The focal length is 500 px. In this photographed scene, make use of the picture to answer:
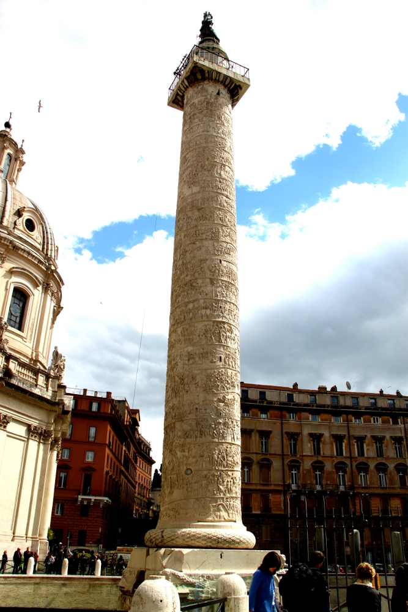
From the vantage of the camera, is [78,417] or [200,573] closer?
[200,573]

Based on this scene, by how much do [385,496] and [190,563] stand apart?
105ft

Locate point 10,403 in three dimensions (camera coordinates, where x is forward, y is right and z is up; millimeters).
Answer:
(20422, -7937, -3993)

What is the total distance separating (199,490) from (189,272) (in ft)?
15.0

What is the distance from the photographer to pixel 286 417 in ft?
123

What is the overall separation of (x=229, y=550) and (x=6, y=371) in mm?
14413

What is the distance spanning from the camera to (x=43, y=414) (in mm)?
22562

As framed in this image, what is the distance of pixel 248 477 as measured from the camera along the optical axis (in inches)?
1361

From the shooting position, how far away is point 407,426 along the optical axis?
38.8m

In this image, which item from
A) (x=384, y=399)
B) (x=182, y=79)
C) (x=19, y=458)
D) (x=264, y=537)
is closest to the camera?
(x=182, y=79)

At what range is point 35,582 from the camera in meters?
12.8

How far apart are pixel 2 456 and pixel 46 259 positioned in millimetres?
10590

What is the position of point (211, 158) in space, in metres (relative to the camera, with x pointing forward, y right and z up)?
(12.23, 0.19, 3.60)

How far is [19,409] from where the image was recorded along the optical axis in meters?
21.0

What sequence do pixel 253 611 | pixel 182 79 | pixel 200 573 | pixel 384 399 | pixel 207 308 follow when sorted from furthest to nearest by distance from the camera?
pixel 384 399
pixel 182 79
pixel 207 308
pixel 200 573
pixel 253 611

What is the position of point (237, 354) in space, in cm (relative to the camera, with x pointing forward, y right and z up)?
(1093, 74, -107)

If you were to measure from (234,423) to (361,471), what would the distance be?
3010 cm

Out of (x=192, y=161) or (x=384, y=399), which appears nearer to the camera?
(x=192, y=161)

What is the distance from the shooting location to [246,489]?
1342 inches

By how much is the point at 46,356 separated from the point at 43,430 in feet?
17.3

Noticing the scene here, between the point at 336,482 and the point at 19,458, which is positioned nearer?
the point at 19,458

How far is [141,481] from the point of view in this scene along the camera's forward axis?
214 ft

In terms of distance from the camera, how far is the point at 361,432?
37.8m
